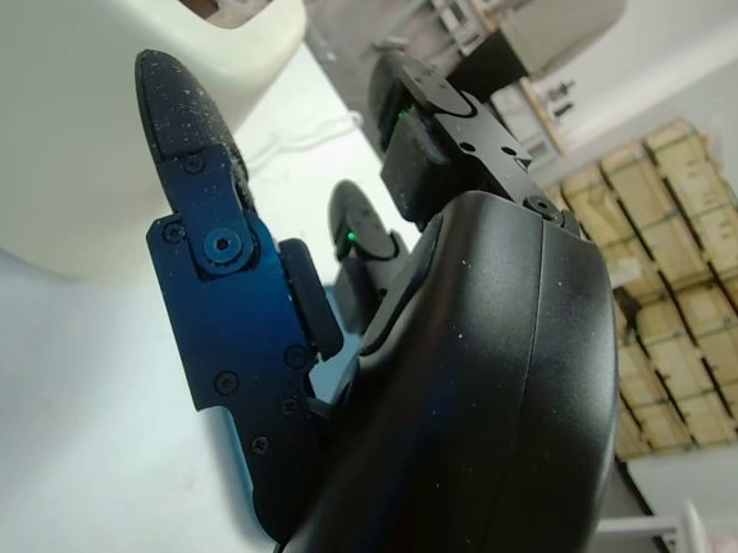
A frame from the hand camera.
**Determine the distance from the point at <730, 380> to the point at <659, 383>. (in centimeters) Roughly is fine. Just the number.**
38

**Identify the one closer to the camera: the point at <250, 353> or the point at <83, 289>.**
point at <250, 353>

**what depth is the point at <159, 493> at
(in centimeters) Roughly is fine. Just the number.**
20

